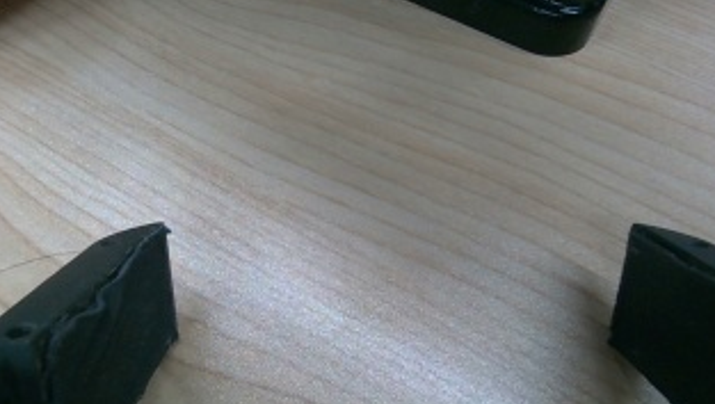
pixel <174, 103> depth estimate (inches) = 4.9
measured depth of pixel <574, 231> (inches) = 4.3
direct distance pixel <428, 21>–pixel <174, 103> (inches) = 2.8
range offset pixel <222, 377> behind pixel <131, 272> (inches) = 0.9
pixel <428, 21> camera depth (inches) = 5.5
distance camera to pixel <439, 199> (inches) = 4.4
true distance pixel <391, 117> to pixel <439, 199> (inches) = 1.0
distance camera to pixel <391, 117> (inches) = 4.9
